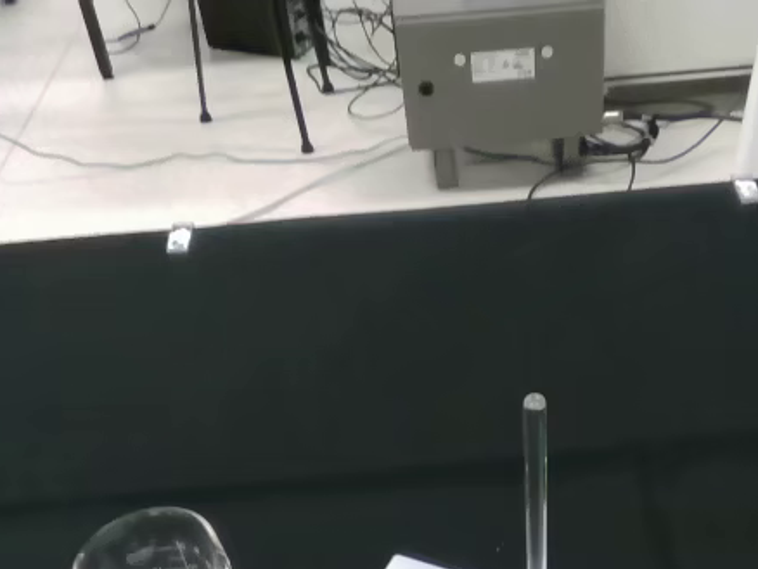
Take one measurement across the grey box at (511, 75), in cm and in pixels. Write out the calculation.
Real span ≈ 43.7 cm
Endpoints: (402, 75), (603, 75)
Span in the image = 603 − 402 = 201 px
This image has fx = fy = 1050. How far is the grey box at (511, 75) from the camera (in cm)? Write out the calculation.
Depth = focal length × real span / span in the image = 1050 × 43.7 / 201 = 228.3 cm
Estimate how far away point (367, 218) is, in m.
0.933
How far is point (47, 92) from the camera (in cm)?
292.3
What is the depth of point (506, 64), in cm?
227.6
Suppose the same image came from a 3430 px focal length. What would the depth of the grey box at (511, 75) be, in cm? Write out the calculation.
Depth = focal length × real span / span in the image = 3430 × 43.7 / 201 = 745.7 cm
